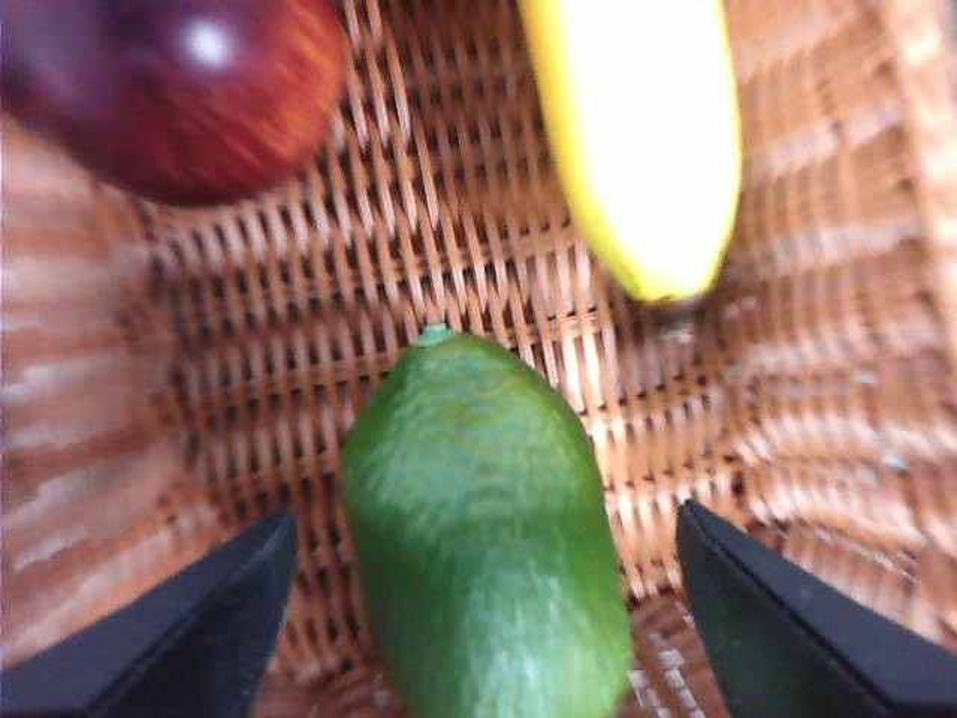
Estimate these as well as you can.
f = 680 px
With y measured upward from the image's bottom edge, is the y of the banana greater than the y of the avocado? yes
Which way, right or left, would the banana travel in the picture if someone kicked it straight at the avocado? left
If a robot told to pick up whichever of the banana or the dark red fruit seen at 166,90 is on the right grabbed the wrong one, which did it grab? the dark red fruit
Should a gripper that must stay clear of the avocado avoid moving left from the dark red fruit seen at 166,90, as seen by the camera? no
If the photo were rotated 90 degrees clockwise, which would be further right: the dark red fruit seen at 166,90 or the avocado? the dark red fruit
